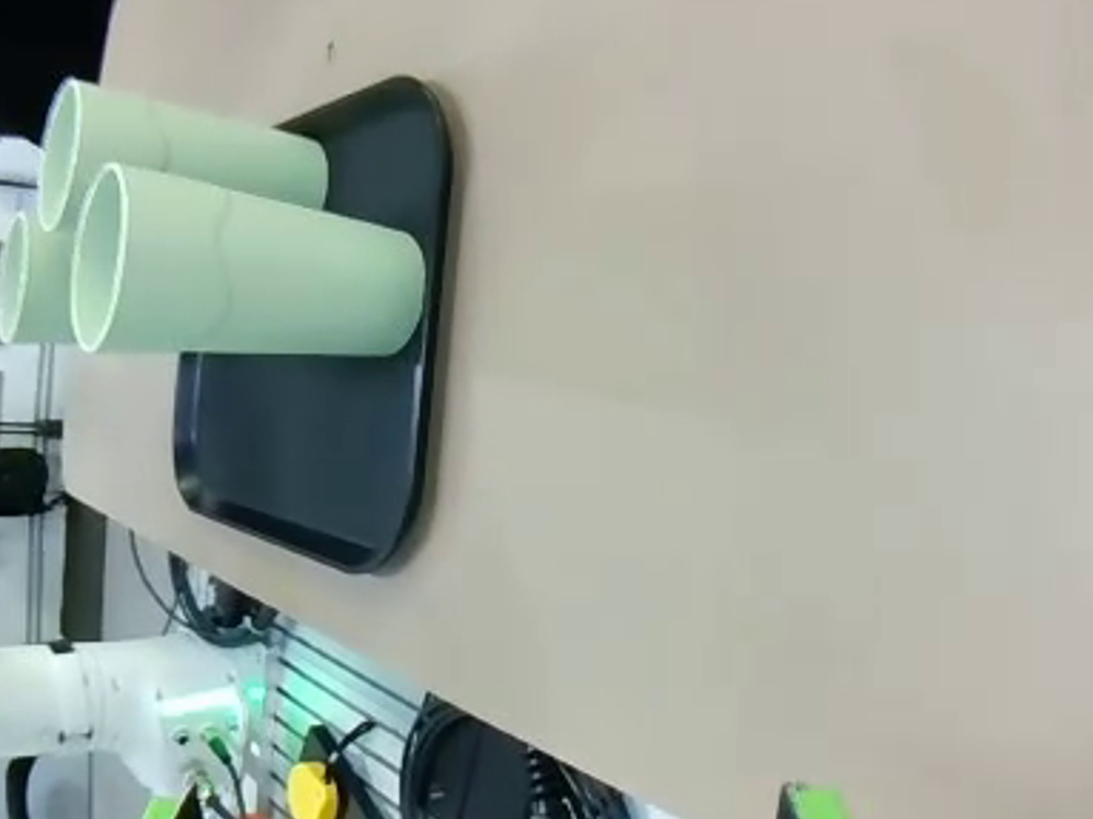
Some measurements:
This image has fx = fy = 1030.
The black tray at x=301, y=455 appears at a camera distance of 62 cm.
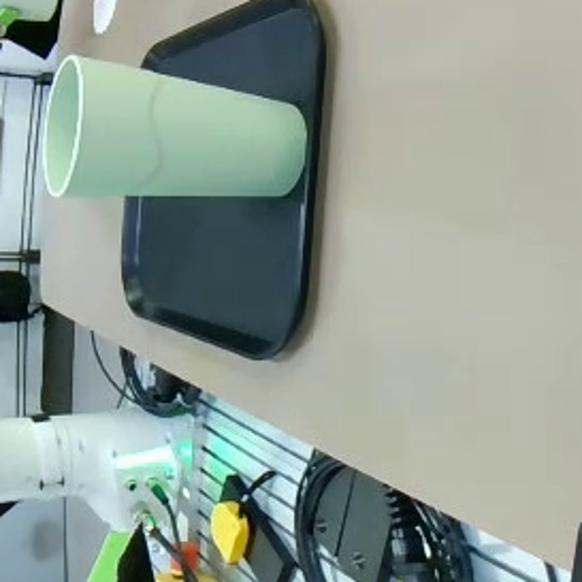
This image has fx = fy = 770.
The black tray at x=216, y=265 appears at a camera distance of 61 cm.
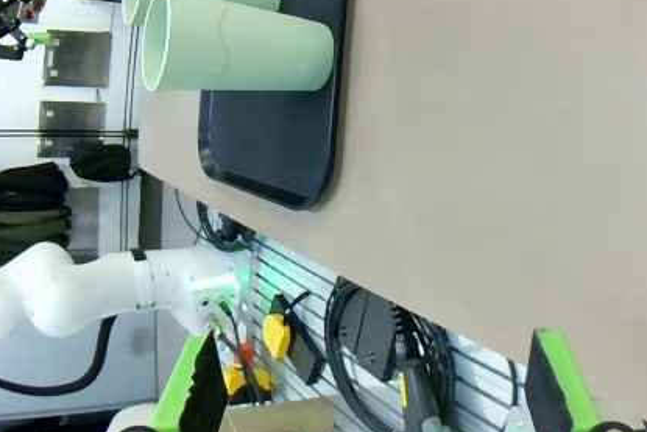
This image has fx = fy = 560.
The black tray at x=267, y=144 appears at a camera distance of 61 cm.
